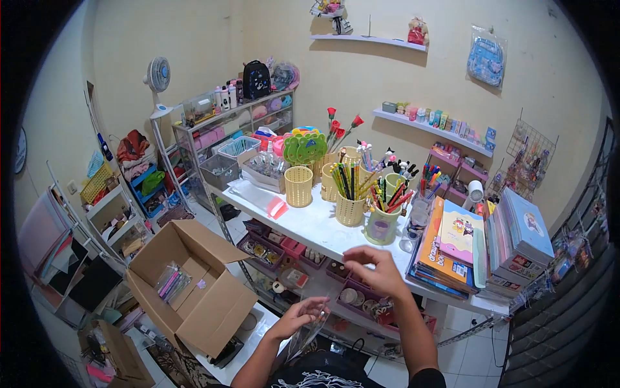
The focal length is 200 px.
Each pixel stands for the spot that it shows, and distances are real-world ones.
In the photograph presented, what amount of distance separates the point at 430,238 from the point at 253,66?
7.161 feet

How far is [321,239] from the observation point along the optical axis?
54.2 cm

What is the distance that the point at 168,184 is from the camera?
2.069 m

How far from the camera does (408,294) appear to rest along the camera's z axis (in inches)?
12.87

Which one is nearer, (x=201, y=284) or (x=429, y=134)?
(x=201, y=284)

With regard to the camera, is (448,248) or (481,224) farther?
(481,224)

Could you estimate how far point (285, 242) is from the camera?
0.996 meters

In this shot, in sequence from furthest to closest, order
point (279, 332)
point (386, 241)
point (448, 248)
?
point (386, 241), point (448, 248), point (279, 332)

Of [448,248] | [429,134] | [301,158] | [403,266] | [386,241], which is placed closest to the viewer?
[448,248]

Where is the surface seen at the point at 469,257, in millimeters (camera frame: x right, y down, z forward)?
(397, 163, 391)

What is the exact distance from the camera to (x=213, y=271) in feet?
2.638

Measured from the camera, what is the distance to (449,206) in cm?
54.3

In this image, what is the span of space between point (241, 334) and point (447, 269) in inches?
29.89

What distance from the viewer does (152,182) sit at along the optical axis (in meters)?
1.643

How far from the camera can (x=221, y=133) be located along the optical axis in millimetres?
1631

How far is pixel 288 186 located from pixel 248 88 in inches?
67.98

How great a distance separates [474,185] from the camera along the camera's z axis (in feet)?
1.688

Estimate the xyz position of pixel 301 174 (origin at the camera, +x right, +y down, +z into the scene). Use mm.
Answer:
(-50, -65, 632)

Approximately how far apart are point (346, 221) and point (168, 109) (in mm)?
1886

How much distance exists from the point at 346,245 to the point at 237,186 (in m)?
0.420

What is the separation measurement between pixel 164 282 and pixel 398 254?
3.148ft

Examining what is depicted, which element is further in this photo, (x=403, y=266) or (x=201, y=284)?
(x=201, y=284)

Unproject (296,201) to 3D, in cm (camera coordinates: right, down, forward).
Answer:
(-6.6, 1.8, 61.7)
